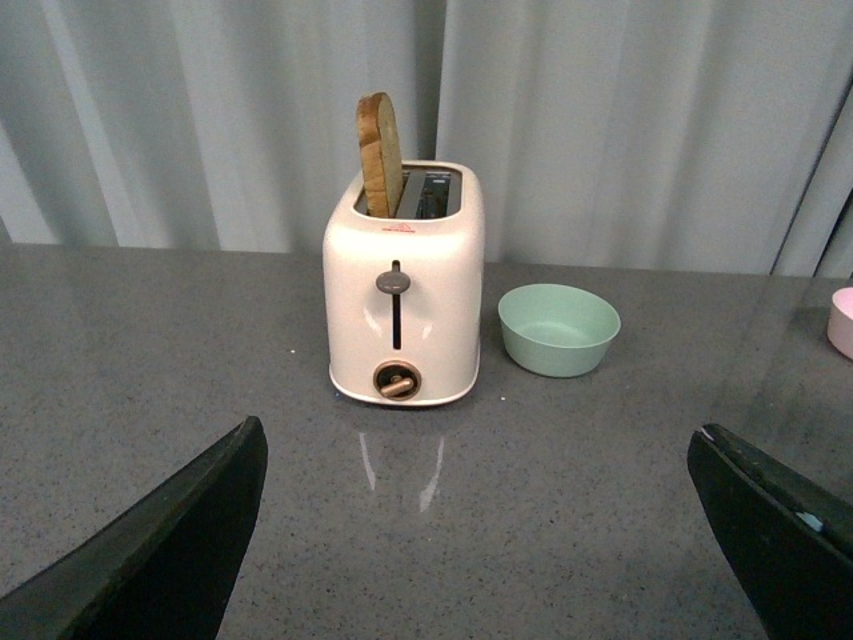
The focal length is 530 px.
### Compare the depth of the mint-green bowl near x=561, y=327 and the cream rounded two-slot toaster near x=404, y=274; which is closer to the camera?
The cream rounded two-slot toaster

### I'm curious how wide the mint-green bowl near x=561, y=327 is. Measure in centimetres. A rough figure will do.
11 cm

